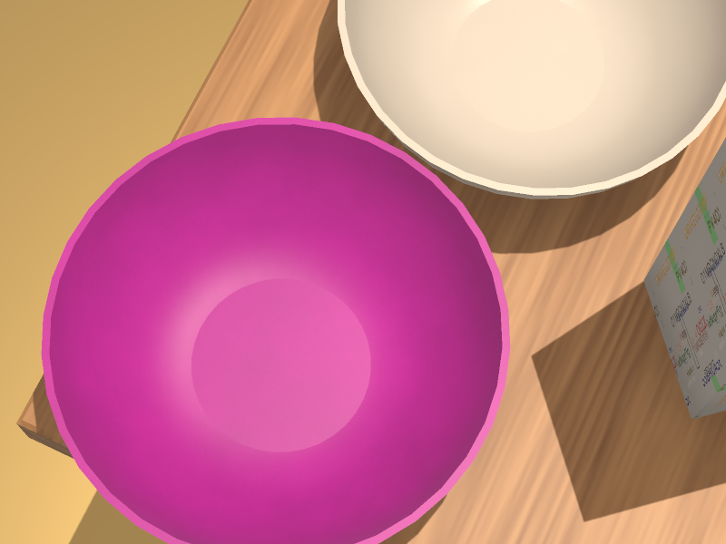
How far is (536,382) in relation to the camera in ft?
2.108

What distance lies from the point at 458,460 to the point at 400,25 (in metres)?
0.197

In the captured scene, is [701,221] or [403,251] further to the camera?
[403,251]

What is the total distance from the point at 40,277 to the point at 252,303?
2.985 ft

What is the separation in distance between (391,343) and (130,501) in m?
0.127

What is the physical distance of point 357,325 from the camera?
25.39 inches

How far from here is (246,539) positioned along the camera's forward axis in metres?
0.590

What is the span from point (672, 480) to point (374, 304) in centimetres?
13.8

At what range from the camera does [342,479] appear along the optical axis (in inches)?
24.38

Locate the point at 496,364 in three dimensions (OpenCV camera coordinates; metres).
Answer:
(0.050, 0.035, 0.596)

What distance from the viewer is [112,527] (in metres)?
1.444

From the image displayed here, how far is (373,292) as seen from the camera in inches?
25.51

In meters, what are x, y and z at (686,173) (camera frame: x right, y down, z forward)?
(0.137, -0.042, 0.672)

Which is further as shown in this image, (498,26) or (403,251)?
(498,26)

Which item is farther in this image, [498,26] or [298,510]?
[498,26]

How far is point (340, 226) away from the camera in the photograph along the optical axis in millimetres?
648

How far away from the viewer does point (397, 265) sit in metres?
0.642
